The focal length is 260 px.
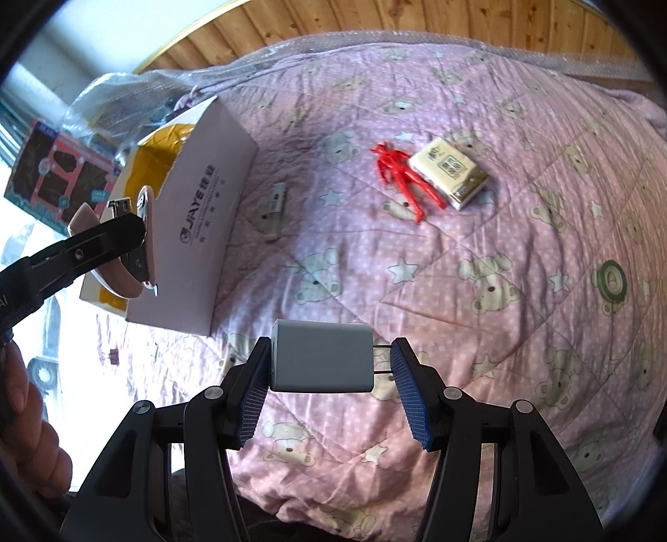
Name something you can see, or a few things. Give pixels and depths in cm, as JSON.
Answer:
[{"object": "grey charger plug", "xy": [321, 357], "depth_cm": 9.9}, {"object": "clipper", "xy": [150, 244], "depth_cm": 10.7}]

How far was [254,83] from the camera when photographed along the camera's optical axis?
475 millimetres

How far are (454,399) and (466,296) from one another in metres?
0.17

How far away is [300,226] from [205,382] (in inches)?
8.93

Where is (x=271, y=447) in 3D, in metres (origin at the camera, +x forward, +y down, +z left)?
(0.228, 0.184, 0.063)

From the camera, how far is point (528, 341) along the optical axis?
181mm

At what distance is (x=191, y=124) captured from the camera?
31.3 centimetres

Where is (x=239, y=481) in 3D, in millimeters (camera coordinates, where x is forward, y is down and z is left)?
(209, 233, 103)

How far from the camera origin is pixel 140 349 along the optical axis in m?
0.33

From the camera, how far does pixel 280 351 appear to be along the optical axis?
0.10m

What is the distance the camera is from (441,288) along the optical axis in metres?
0.23

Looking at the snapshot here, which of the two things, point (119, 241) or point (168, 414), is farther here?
point (119, 241)

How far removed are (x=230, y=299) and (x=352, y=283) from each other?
5.90 inches

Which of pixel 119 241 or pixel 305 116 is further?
pixel 305 116

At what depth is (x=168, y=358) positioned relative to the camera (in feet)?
1.00

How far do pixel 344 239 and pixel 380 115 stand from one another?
20.7cm

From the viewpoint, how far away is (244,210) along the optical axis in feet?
1.10

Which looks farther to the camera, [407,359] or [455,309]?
[455,309]
